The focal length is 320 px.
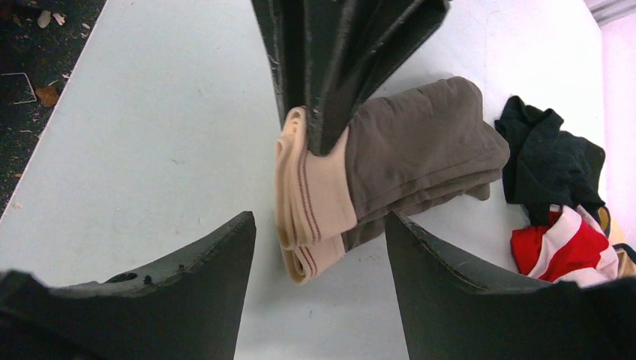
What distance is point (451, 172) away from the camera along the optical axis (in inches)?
9.35

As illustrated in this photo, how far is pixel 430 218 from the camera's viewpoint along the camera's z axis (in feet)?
0.86

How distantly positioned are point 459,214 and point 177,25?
256 mm

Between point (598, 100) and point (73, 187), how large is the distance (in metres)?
0.76

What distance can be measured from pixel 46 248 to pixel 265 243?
94mm

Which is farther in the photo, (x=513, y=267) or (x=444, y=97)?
(x=513, y=267)

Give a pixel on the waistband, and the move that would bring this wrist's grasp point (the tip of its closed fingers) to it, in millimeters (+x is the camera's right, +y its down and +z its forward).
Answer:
(310, 199), offset (-4, -9, -4)

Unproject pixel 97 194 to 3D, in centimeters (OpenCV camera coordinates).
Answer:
(-9.4, 0.6, 13.5)

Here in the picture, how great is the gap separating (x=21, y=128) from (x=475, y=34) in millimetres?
377

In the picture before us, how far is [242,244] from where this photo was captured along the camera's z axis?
12.6 centimetres

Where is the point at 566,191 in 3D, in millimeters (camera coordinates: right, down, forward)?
(261, 11, 338)

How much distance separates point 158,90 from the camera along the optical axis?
0.15m

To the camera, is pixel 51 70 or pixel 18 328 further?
pixel 51 70

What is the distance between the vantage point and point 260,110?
0.18m

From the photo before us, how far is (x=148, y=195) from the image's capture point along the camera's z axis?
14.6 centimetres

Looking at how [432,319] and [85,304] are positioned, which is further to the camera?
[432,319]

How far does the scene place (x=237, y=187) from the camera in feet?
0.56

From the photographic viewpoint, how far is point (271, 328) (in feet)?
0.57

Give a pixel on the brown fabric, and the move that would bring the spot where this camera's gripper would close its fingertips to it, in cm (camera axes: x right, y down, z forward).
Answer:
(424, 147), offset (7.3, -4.1, 7.8)
